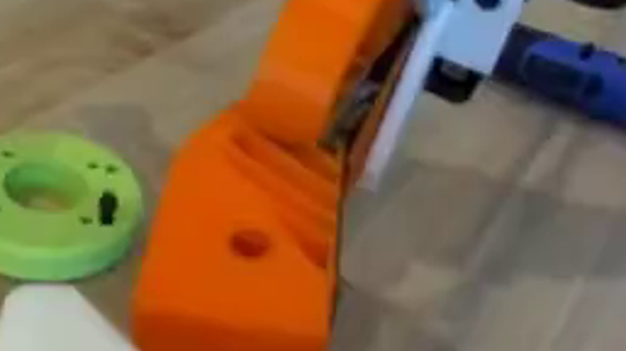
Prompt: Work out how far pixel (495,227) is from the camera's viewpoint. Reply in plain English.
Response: Relative to the camera, pixel (495,227) sits at a depth of 495 mm.

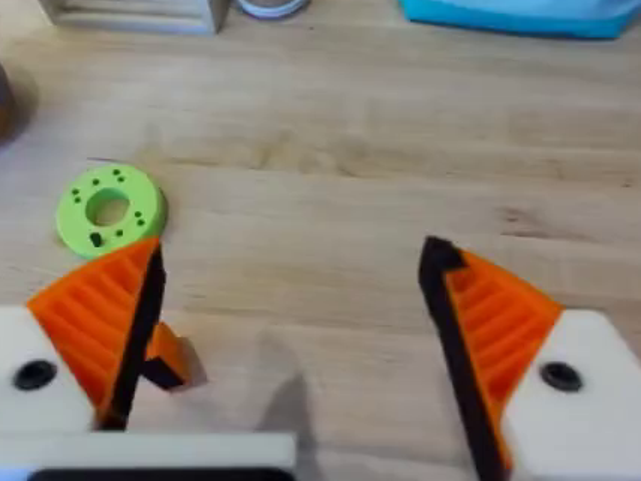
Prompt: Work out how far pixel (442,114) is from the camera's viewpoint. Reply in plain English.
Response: Relative to the camera, pixel (442,114) sits at a depth of 510 mm.

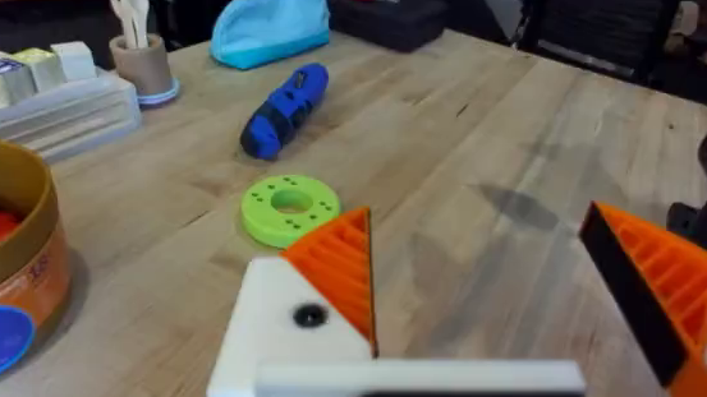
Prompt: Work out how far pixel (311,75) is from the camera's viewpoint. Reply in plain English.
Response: Relative to the camera, pixel (311,75) sits at a depth of 595 mm.

